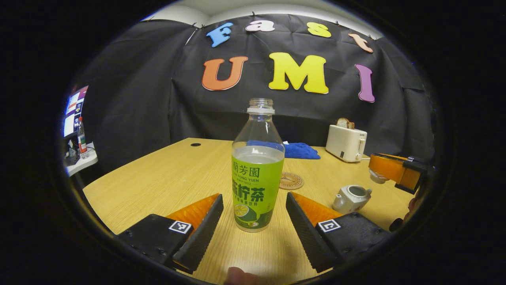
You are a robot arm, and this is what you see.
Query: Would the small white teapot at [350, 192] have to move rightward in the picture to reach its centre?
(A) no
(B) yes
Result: (A) no
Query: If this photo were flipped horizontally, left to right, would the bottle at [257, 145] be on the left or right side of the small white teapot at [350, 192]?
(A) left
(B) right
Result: (B) right
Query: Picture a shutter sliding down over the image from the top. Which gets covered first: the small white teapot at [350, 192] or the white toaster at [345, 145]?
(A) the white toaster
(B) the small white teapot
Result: (A) the white toaster
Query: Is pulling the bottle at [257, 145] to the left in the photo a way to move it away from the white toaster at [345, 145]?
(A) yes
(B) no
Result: (A) yes
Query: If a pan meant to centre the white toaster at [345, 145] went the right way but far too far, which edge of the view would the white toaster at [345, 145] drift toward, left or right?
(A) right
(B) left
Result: (B) left
